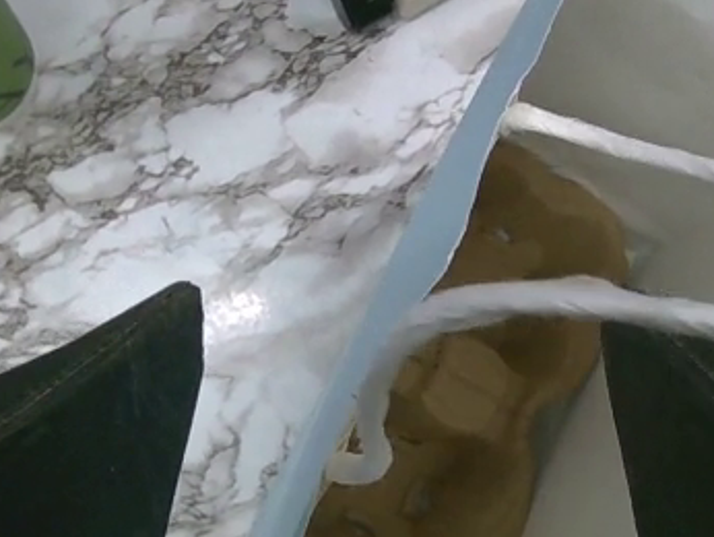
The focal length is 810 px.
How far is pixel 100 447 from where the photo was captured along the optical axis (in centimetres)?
10.9

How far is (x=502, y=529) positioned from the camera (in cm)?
34.9

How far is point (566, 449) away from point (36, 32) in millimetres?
324

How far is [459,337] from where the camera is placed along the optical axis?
34.8 cm

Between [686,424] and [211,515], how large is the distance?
32.8cm

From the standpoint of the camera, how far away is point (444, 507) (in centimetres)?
35.7

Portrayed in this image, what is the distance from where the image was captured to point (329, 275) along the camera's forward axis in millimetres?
405

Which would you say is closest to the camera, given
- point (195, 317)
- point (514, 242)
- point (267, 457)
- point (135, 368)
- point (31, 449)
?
point (31, 449)

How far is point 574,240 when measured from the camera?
0.351 metres

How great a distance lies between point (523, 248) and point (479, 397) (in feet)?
0.226

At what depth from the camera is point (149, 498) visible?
12.8cm

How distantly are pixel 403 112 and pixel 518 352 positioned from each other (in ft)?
0.453

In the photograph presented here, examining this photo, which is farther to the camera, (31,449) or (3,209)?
(3,209)

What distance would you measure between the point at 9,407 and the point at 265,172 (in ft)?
1.049

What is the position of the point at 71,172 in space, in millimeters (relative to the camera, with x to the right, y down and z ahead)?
(-138, -47, 403)

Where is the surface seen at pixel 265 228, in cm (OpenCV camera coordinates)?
(-4.5, -2.0, 40.5)

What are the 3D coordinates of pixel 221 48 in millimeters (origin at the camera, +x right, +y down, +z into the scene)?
(-68, -112, 412)

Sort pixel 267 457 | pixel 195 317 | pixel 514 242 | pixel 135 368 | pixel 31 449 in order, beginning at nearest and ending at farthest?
pixel 31 449, pixel 135 368, pixel 195 317, pixel 514 242, pixel 267 457

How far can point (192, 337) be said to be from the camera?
149 mm

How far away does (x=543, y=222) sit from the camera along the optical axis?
13.96 inches

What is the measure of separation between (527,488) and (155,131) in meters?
0.244

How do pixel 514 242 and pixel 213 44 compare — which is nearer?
pixel 514 242
